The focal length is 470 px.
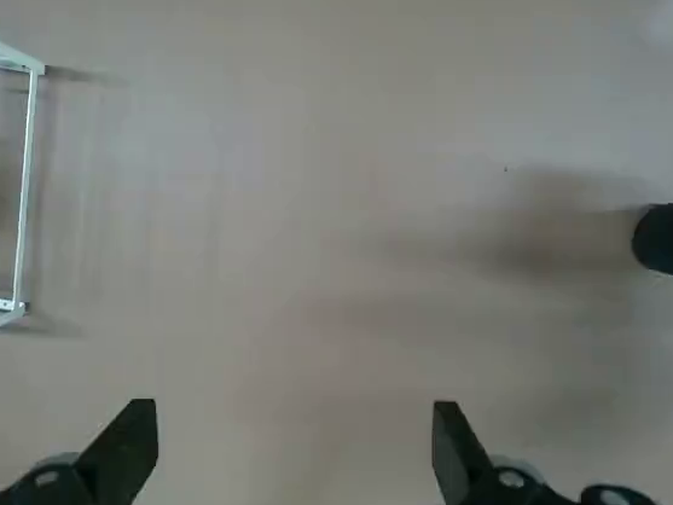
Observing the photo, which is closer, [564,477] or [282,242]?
[282,242]

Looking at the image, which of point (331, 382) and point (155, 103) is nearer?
point (155, 103)

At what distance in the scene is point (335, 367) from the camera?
64.3 cm

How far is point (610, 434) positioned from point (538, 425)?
0.114 metres

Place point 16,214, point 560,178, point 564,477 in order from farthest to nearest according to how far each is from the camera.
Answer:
1. point 564,477
2. point 560,178
3. point 16,214

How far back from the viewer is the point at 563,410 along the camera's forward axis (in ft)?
2.246

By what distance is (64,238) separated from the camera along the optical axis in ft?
1.920

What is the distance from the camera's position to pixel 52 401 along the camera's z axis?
611 mm

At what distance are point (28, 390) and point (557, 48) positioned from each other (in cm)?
82.9

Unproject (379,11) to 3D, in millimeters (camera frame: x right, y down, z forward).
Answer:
(54, -301, 586)

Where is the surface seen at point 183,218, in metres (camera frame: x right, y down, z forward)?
(-0.197, -0.044, 0.597)

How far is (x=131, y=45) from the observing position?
1.845ft

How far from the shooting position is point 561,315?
66.5 centimetres

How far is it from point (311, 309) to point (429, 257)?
0.174 meters

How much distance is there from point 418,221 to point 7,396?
59.4 cm

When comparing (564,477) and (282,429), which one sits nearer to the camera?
(282,429)

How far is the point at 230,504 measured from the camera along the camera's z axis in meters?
0.655

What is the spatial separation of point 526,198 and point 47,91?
24.65 inches

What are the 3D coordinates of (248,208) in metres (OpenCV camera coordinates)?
(-0.114, -0.057, 0.603)

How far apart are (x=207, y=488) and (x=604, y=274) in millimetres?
633

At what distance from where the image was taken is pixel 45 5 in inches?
21.52

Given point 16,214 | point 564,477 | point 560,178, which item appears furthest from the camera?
point 564,477

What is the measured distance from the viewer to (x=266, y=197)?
23.77 inches
